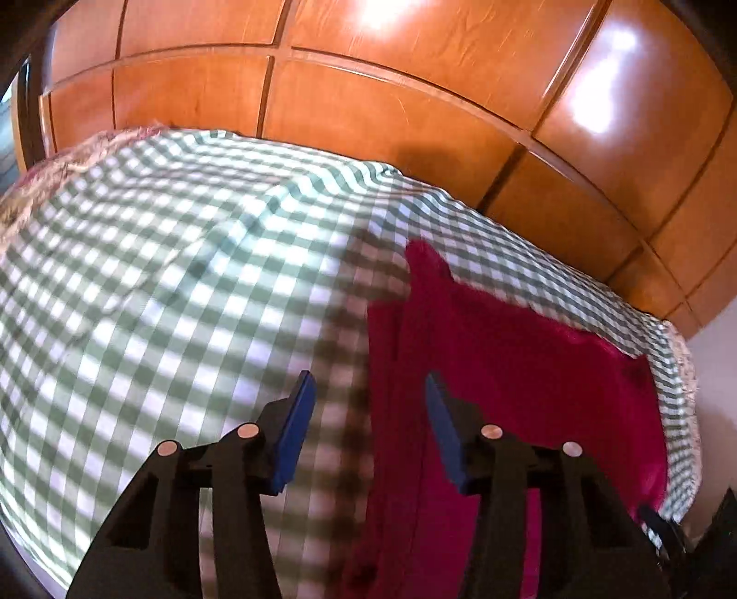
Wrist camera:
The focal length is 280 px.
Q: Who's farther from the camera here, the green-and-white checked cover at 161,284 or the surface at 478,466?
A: the green-and-white checked cover at 161,284
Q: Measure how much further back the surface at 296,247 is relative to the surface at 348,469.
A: 8.4 cm
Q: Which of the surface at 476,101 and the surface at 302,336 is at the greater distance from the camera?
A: the surface at 476,101
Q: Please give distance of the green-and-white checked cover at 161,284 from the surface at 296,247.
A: 11.8 cm
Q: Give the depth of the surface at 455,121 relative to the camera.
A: 34.3 cm
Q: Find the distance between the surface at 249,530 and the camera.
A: 4.1 cm
